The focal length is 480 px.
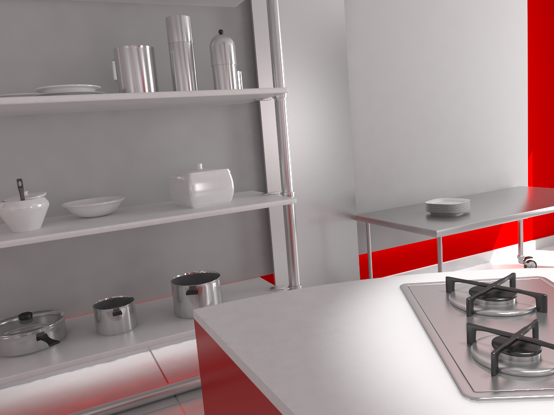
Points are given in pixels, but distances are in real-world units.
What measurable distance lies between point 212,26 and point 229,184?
0.93m

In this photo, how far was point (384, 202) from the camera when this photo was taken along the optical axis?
321cm

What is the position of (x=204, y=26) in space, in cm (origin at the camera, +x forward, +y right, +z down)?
(256, -39, -97)

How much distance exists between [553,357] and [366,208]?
2509 mm

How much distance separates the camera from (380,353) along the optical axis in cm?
73

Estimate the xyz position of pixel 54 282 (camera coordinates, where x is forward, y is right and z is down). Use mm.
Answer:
(2365, -1097, 369)

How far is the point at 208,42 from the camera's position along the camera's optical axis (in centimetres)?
258

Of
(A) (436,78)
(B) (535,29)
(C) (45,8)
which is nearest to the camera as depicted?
(C) (45,8)

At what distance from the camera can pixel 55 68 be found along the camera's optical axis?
228cm

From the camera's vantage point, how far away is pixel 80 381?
2577 millimetres

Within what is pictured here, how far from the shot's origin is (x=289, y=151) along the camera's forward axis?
247 cm

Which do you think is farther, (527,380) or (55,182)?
(55,182)

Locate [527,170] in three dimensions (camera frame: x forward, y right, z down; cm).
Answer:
(379, 198, -29)

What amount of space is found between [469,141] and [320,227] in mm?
1409

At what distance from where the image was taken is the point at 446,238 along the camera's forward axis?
3897mm

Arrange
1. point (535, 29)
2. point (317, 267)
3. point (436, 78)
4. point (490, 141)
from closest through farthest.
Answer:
point (317, 267) < point (436, 78) < point (490, 141) < point (535, 29)

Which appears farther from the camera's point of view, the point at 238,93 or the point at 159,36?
the point at 159,36

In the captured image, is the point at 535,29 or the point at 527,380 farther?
the point at 535,29

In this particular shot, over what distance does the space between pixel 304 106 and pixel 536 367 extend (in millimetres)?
2313

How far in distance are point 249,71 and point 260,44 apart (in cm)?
16

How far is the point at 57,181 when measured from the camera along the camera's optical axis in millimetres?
2325

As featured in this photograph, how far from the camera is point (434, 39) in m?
3.25

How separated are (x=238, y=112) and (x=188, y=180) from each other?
27.6 inches
